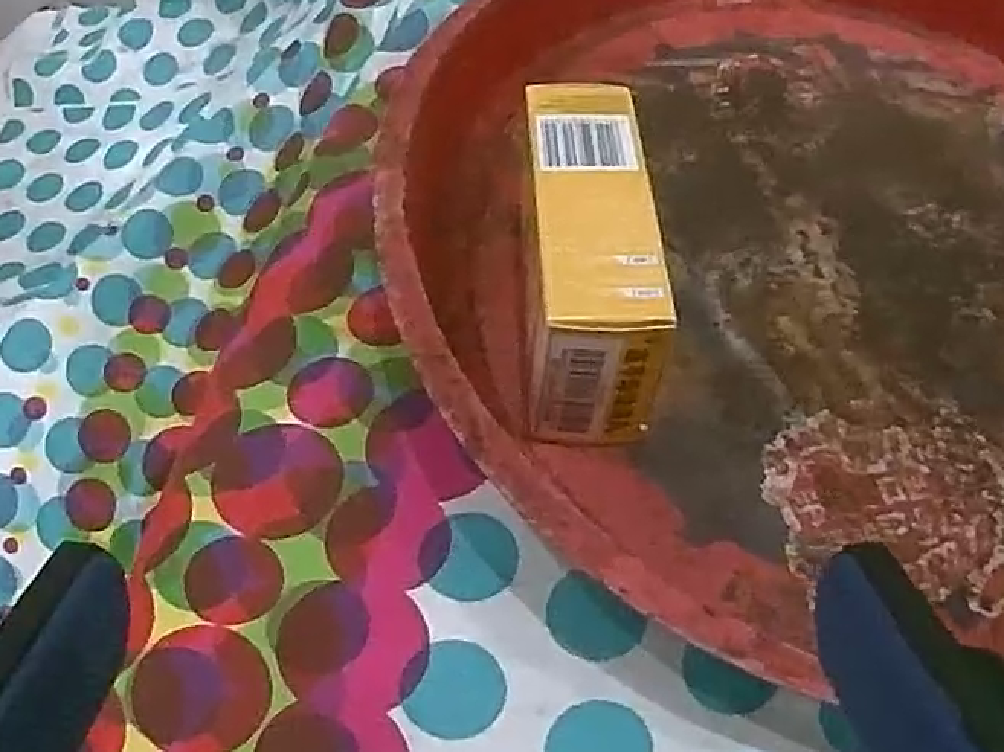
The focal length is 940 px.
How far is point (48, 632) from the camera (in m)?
0.086
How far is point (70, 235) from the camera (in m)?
0.490
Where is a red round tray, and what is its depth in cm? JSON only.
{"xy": [861, 116], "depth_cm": 33.2}
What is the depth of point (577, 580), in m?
0.222
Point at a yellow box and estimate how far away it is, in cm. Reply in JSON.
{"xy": [598, 282], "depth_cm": 21.4}
